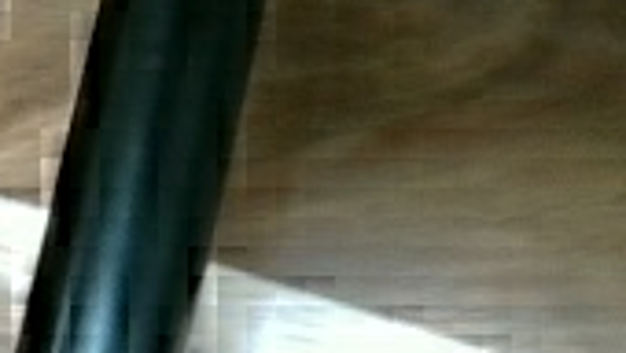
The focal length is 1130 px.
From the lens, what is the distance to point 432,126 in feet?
0.687

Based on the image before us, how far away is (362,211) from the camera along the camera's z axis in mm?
208

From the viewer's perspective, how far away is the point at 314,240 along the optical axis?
0.207 meters

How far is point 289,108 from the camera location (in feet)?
0.693

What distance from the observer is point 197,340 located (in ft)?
0.672

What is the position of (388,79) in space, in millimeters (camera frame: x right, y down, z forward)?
(14, -18, 211)

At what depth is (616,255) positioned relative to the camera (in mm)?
205

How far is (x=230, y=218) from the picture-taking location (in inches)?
8.20

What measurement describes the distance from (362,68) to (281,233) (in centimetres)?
3.4

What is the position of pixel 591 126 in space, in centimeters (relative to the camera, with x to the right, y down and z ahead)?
(4.9, -0.9, 20.8)

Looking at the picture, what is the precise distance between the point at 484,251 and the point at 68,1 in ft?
0.297

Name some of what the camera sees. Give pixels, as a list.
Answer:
- thick black rod (119, 215)

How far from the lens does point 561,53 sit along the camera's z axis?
0.691ft

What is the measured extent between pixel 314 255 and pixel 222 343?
23mm

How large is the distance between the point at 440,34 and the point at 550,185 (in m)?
0.034
